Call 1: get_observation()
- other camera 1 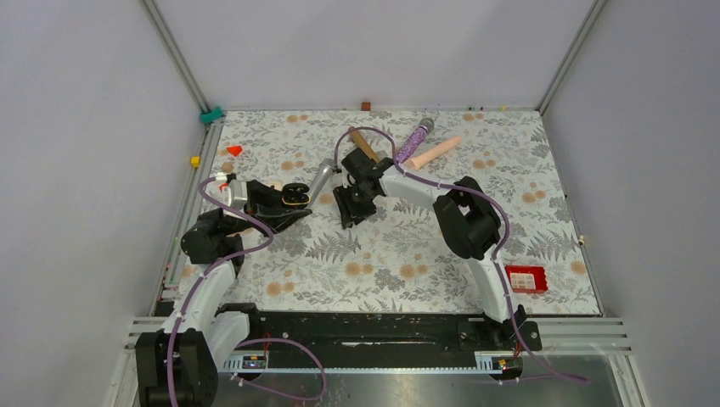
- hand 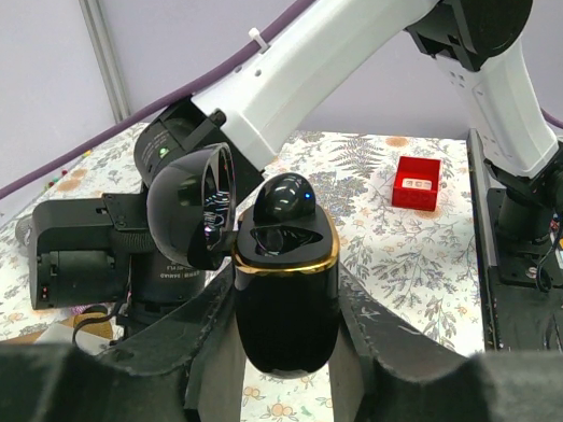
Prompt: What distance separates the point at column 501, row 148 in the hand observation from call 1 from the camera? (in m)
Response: 0.471 m

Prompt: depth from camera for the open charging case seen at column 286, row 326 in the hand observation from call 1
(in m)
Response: 0.094 m

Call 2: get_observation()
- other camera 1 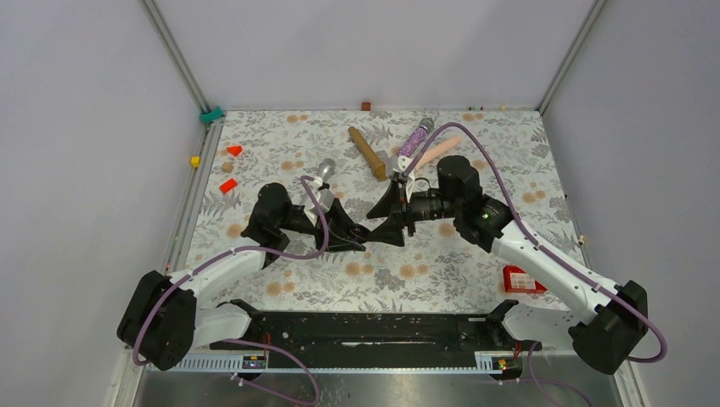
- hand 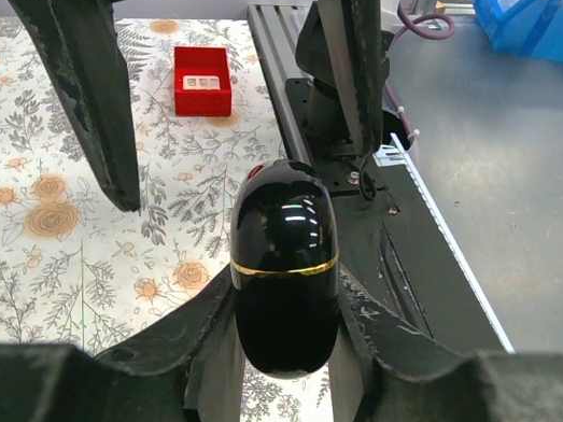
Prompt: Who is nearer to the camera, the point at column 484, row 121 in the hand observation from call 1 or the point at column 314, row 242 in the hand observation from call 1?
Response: The point at column 314, row 242 in the hand observation from call 1

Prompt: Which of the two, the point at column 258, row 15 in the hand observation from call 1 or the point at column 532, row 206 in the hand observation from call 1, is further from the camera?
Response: The point at column 258, row 15 in the hand observation from call 1

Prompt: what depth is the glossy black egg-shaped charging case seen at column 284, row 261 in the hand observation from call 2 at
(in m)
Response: 0.089 m

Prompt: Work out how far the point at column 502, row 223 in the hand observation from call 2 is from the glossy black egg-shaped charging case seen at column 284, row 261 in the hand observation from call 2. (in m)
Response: 0.456 m

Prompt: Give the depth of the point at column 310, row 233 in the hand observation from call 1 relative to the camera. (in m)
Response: 0.098 m

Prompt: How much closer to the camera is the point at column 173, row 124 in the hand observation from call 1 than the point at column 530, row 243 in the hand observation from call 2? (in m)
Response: 0.156 m

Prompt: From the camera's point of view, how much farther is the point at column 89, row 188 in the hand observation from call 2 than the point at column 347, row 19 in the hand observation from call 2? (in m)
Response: 0.352 m

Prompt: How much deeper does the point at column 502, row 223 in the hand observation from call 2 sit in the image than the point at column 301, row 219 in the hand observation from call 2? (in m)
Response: 0.389 m

